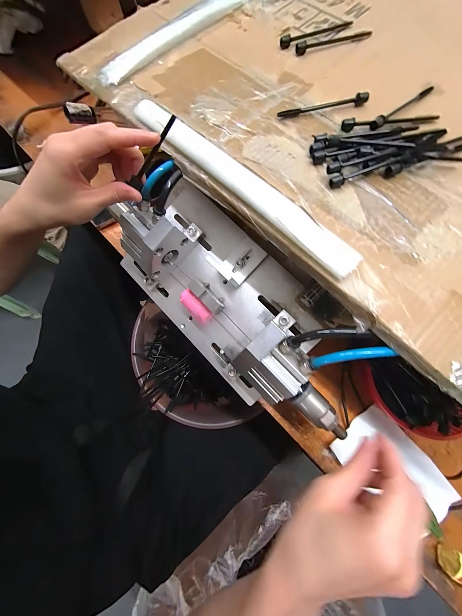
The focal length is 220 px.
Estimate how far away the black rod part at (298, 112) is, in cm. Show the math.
Opposite edges: (279, 118), (369, 96)
Real span ≈ 10.2 cm
Apparent span = sqrt((369 - 279)^2 + (118 - 96)^2) = 93 px
Depth = focal length * real span / apparent span = 220 * 10.2 / 93 = 24.1 cm
